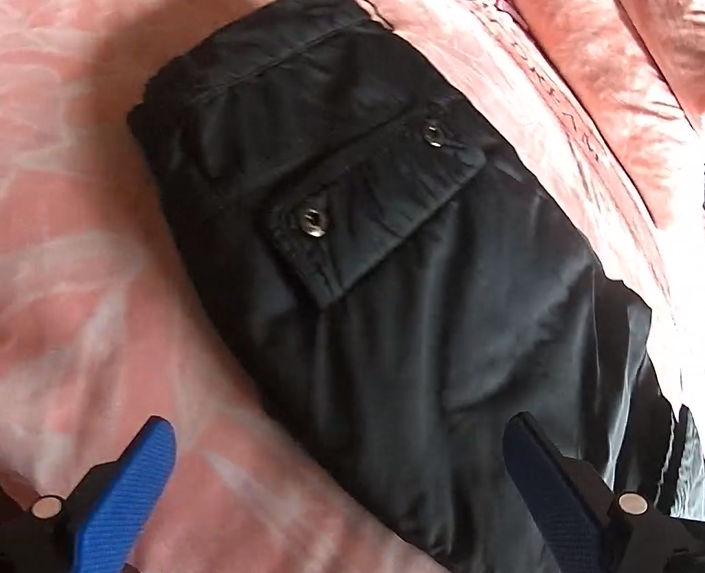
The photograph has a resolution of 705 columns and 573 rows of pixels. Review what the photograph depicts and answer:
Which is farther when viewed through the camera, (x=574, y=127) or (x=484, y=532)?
(x=574, y=127)

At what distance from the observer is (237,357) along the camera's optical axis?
14.4 cm

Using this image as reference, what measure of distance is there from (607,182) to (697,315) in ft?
1.374

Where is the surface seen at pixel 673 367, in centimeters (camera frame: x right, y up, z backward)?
(41.7, -10.1, -42.3)

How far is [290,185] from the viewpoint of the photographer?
14.5cm

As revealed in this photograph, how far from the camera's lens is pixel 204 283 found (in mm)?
141

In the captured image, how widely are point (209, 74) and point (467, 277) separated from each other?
135 millimetres

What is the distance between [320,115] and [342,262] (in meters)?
0.064

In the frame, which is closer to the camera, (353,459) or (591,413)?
(353,459)

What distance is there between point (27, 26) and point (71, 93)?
63 millimetres

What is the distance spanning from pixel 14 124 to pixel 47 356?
0.101m

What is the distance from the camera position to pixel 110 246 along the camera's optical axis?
13.5 cm

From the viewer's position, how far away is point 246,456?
0.446 ft

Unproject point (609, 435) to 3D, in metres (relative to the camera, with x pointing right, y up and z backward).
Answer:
(0.150, -0.085, -0.200)

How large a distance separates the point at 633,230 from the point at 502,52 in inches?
11.55

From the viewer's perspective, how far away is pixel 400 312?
0.154m

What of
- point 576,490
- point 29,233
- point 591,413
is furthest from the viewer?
point 591,413

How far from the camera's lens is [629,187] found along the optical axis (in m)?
0.558

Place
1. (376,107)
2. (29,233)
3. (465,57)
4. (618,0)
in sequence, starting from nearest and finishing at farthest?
(29,233) → (376,107) → (465,57) → (618,0)

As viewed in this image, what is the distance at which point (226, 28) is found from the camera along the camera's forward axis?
0.505 feet

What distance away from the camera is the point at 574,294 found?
0.222 metres

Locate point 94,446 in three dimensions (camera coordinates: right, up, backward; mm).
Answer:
(-81, -50, -108)

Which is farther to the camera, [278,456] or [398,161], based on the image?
[398,161]
